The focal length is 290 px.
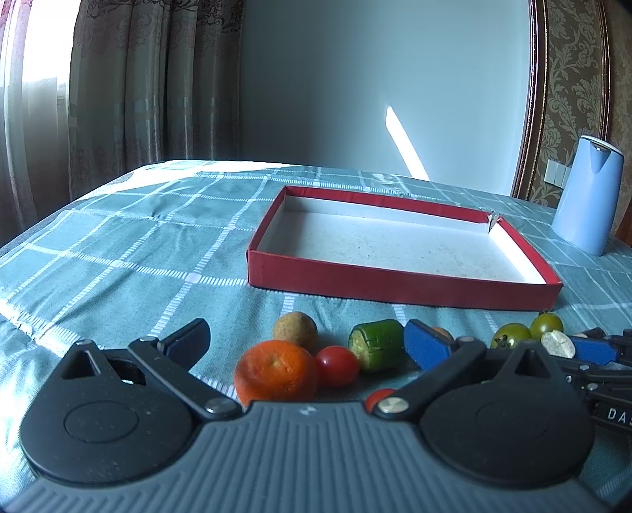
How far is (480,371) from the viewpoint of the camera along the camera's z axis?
0.272 feet

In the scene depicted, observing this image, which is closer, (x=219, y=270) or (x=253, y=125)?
(x=219, y=270)

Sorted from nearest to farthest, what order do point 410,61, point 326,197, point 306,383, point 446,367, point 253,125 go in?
point 446,367 → point 306,383 → point 326,197 → point 410,61 → point 253,125

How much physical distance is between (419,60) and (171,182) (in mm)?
1009

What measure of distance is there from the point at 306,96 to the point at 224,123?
15.26 inches

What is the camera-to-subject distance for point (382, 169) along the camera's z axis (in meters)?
1.154

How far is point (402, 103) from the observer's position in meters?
1.010

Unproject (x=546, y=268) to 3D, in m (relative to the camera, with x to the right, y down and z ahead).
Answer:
(0.268, 0.021, 0.250)

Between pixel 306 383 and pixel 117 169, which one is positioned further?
pixel 117 169

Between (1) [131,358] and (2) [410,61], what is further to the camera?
(2) [410,61]

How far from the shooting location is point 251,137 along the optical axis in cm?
127.5

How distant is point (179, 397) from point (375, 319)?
7.02 inches

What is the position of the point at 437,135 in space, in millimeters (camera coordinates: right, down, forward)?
(507, -446, 1012)

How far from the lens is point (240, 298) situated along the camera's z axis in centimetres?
22.3

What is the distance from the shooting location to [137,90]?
0.679 meters

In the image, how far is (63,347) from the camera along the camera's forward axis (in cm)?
14.7

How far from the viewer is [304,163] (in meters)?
1.257

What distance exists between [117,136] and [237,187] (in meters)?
0.568

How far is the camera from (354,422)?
0.055 metres

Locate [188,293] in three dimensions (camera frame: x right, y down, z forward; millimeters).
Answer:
(-98, 36, 226)

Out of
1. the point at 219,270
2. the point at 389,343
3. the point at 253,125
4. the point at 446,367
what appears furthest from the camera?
the point at 253,125

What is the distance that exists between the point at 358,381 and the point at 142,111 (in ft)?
2.991
